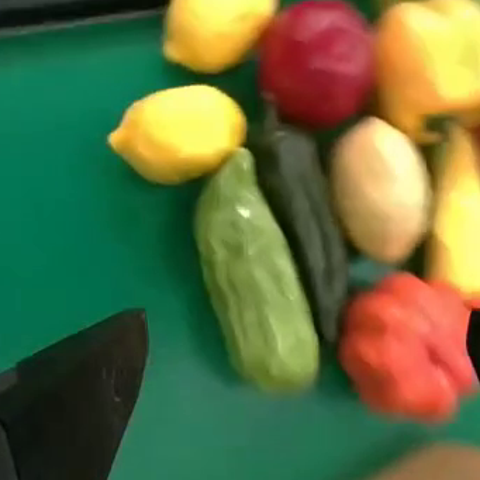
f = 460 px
Query: In the wrist camera image, does the yellow lemon need to be moved right or left to be at the light green cucumber?
a: left
b: right
Result: b
Query: To reach the light green cucumber, which way would the yellow pepper need to slide across the image, right or left?
a: left
b: right
Result: a
Query: which way should the gripper go, right or left, to give the dark red apple more room?
a: left
b: right
Result: a
Query: If the gripper wants to steer clear of the red tomato at (407, 345), which way should it move laterally?
a: right
b: left
Result: b
Query: relative to the yellow lemon, is the light green cucumber down or up in the photo
a: down
b: up
Result: a
Query: Given the yellow pepper, is the yellow lemon down or up from it in the picture?
a: down
b: up
Result: a
Query: For moving the yellow pepper to the red tomato at (407, 345), state the direction in the image: up or down.
a: up
b: down
Result: b
